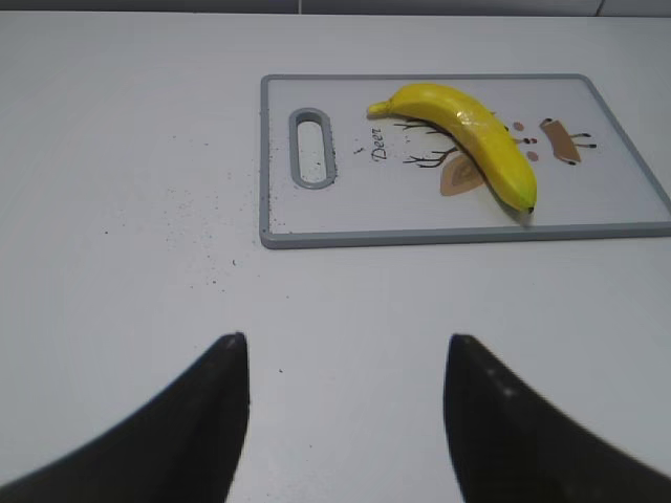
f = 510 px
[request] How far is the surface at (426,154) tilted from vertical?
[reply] ~89 degrees.
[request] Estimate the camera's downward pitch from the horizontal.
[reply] ~53 degrees.
